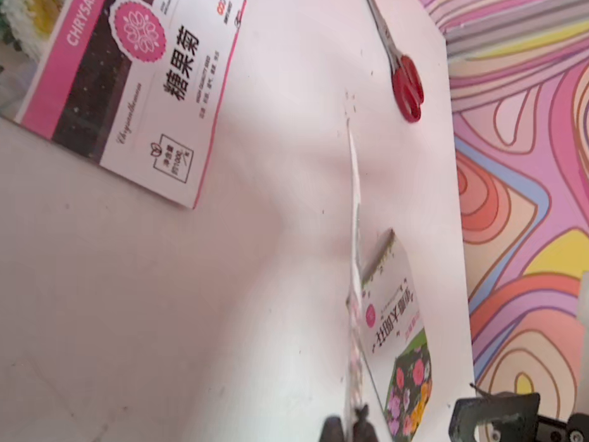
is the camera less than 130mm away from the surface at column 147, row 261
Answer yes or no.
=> No.
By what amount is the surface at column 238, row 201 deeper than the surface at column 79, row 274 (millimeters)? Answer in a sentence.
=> I'd say 63mm.
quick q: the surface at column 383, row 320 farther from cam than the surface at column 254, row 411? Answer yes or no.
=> Yes.
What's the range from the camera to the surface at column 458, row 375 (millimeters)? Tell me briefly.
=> Maybe 487mm.
